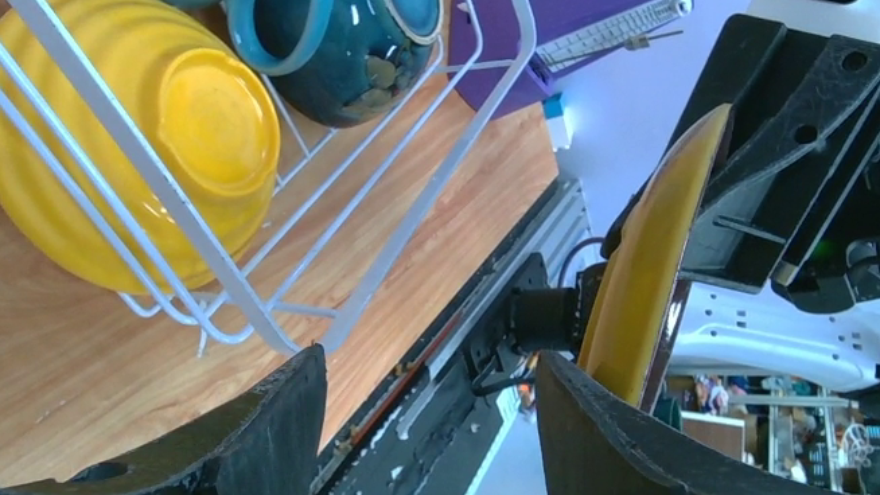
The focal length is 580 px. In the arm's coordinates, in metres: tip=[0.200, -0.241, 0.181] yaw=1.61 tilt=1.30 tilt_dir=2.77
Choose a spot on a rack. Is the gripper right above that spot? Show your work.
Rack: pixel (241, 296)
Spot straight below the gripper: (91, 368)
Error right in the image ≈ -0.014 m (measured parallel to the ground, though from here the point appears right of the landing spot)
Error up in the image ≈ 0.019 m
Image right, in the arm's axes = (cos(yaw), sin(yaw)) = (cos(1.61), sin(1.61)) = (-0.039, 0.999)
Image up, in the arm's axes = (-sin(yaw), cos(yaw)) = (-0.999, -0.039)
Move = error right × image right + error up × image up = -0.014 × (-0.039, 0.999) + 0.019 × (-0.999, -0.039) = (-0.018, -0.015) m
New position = tip + move = (0.200, -0.241) + (-0.018, -0.015) = (0.182, -0.256) m
Length of the move = √((-0.018)² + (-0.015)²) = 0.023 m
Lined up (within 0.02 m)? 0.023 ≥ 0.02, so no
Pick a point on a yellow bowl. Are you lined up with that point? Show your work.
Yellow bowl: pixel (193, 97)
Spot straight below the gripper: (91, 368)
Error right in the image ≈ -0.014 m (measured parallel to the ground, though from here the point appears right of the landing spot)
Error up in the image ≈ 0.095 m
Image right, in the arm's axes = (cos(yaw), sin(yaw)) = (cos(1.61), sin(1.61)) = (-0.039, 0.999)
Image up, in the arm's axes = (-sin(yaw), cos(yaw)) = (-0.999, -0.039)
Move = error right × image right + error up × image up = -0.014 × (-0.039, 0.999) + 0.095 × (-0.999, -0.039) = (-0.094, -0.018) m
New position = tip + move = (0.200, -0.241) + (-0.094, -0.018) = (0.106, -0.259) m
Length of the move = √((-0.094)² + (-0.018)²) = 0.096 m
Lined up (within 0.02 m)? 0.096 ≥ 0.02, so no
